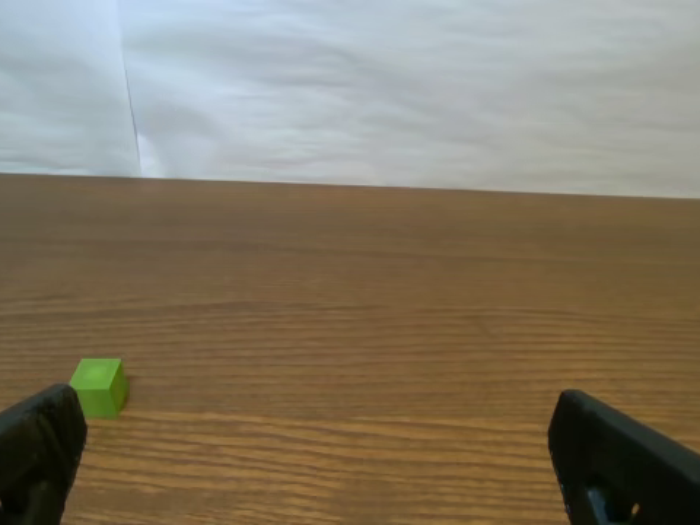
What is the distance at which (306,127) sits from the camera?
0.59 m

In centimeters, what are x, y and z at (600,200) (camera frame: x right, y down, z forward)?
(32.4, -8.1, 64.7)

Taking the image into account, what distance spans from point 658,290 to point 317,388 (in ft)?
1.14

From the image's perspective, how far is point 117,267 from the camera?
43.7cm

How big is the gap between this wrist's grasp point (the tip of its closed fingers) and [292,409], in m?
0.23

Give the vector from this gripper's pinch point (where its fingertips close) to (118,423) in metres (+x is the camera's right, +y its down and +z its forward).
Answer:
(-0.139, 0.070, 0.190)

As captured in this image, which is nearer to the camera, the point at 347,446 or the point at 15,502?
the point at 15,502

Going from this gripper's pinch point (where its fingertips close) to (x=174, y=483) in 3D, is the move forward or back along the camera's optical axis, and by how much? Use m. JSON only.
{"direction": "forward", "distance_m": 0.160}

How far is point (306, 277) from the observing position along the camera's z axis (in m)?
0.45

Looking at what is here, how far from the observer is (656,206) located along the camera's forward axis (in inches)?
25.25

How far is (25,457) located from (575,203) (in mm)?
663

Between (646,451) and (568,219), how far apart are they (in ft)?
1.85

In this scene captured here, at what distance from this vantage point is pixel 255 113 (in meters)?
0.58

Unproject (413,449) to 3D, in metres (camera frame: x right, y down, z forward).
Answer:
(0.038, 0.115, 0.293)

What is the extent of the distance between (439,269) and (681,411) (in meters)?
0.22

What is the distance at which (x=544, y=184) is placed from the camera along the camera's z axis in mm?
651

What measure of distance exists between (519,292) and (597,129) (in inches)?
11.48

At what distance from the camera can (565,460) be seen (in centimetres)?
9.6

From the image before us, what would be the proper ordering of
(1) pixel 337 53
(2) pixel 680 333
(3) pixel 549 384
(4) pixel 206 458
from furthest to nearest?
(1) pixel 337 53 > (2) pixel 680 333 > (3) pixel 549 384 > (4) pixel 206 458

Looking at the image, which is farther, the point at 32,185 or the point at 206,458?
the point at 32,185

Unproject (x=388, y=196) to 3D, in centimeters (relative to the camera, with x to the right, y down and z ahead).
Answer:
(4.8, -8.4, 61.5)

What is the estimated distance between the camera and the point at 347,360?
0.36 metres

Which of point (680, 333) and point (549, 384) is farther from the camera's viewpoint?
point (680, 333)

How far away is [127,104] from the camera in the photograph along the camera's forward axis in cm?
56.5

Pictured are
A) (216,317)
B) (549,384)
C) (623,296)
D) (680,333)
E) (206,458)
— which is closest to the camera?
(206,458)

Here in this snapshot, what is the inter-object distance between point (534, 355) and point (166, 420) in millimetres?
273

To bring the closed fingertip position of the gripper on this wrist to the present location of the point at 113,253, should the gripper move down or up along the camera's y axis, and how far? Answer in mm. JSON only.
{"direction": "up", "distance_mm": 41}
